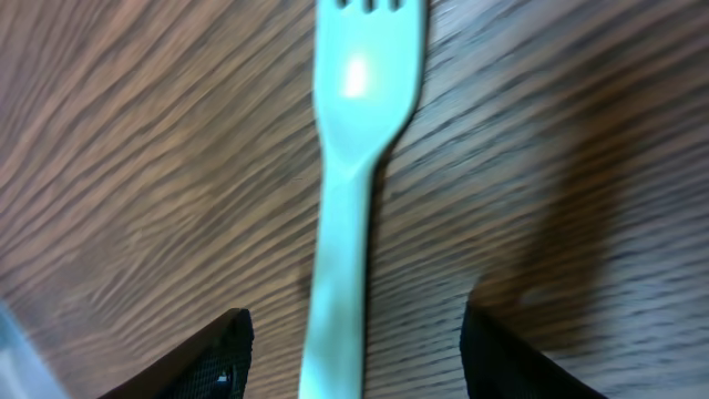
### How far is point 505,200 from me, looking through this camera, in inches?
Depth: 3.3 inches.

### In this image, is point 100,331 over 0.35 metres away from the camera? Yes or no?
No

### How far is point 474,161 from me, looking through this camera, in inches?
Roughly 3.3 inches from the viewpoint.

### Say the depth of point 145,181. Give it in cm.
Looks like 13.2 centimetres.

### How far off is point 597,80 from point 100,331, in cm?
Around 22.7 centimetres, point to point.

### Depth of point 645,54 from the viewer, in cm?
Approximately 6.6 centimetres.

